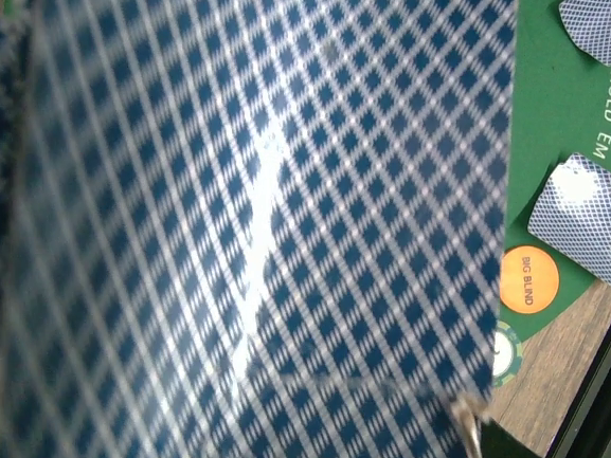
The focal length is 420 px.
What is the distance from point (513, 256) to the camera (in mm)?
290

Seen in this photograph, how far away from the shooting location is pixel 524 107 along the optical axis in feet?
0.98

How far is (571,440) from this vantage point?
30.0cm

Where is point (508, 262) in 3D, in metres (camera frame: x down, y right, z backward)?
(0.024, 0.145, -0.289)

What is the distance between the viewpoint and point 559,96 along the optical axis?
30.2 cm

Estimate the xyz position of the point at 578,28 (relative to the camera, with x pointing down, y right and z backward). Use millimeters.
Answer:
(-150, 203, -300)

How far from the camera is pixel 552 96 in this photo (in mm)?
301

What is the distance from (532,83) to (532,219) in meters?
0.10

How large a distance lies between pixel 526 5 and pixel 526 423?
0.31 metres

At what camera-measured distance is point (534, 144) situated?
0.981 feet

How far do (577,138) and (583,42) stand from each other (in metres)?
0.07

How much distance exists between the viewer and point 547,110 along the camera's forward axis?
301mm

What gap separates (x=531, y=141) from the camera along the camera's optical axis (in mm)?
299

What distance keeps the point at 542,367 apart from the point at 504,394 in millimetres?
35

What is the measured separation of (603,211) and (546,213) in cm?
4.1

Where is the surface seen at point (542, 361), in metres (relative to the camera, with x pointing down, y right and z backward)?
(0.097, 0.174, -0.296)

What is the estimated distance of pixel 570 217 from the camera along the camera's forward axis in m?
0.29

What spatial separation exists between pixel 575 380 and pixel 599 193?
13.9cm
